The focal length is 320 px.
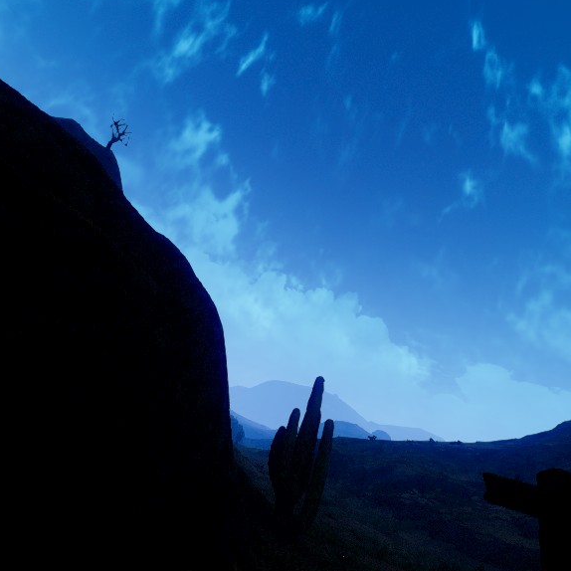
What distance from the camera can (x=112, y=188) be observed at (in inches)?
310

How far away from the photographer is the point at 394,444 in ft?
125

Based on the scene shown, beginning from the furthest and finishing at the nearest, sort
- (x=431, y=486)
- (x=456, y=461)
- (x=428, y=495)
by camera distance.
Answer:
(x=456, y=461) > (x=431, y=486) > (x=428, y=495)

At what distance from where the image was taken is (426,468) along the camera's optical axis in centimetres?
2847

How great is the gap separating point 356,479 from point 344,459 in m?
6.11

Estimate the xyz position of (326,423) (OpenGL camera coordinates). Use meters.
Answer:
(1.15, -3.89, -9.19)

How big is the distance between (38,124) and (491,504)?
2853 cm

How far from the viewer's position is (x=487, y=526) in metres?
17.4

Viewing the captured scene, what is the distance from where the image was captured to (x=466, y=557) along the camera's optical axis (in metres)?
15.0

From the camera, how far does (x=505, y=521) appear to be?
18.1m

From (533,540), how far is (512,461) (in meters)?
18.9

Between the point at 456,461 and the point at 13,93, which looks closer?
the point at 13,93

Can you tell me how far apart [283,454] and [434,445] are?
117 ft

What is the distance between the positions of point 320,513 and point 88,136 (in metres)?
34.0

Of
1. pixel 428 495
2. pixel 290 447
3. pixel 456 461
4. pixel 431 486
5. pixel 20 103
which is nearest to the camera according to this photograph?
pixel 20 103

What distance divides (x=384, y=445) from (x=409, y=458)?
6027 millimetres

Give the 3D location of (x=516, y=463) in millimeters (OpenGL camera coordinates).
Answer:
(21286, -16350, -30608)

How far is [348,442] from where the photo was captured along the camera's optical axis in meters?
41.8

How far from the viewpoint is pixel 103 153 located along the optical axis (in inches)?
1082

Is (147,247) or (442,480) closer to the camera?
(147,247)

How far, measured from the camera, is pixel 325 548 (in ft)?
29.9

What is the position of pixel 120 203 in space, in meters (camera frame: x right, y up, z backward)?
(-4.17, 2.08, -7.85)
